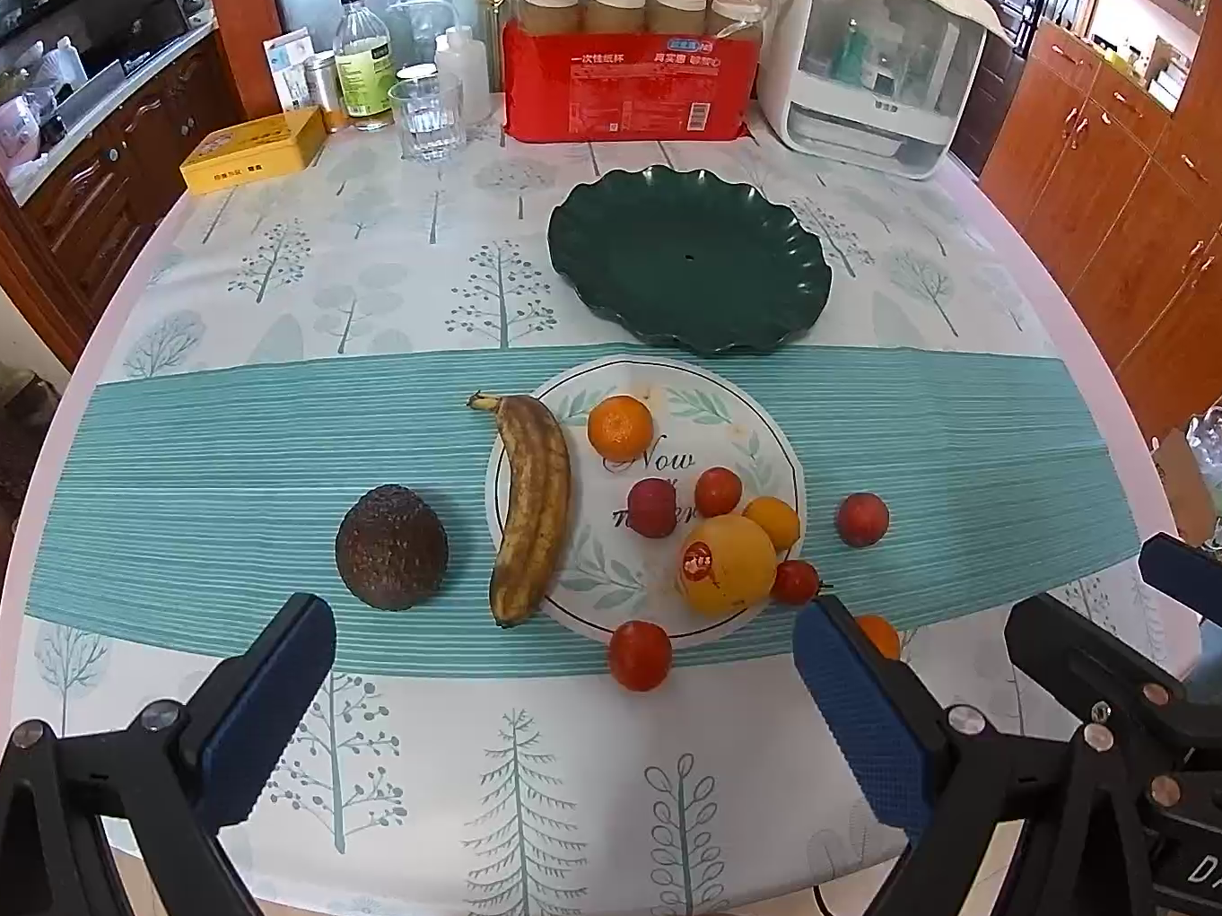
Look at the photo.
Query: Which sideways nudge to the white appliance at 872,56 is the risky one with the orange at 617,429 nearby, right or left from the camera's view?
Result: Left
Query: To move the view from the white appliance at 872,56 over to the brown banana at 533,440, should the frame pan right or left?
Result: Left
